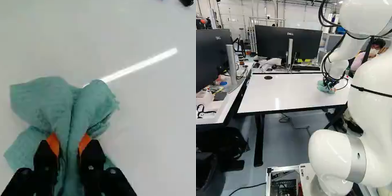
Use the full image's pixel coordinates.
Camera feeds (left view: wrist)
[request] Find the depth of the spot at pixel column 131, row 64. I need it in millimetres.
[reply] 277 millimetres
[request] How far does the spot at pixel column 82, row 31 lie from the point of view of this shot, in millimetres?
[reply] 288 millimetres
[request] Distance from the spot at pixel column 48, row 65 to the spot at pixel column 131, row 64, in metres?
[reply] 0.150 metres
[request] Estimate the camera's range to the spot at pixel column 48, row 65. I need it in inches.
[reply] 9.6 inches
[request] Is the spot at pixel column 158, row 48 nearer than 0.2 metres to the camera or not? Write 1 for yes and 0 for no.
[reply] 0
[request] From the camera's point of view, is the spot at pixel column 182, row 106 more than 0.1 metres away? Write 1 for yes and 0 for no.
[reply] 1
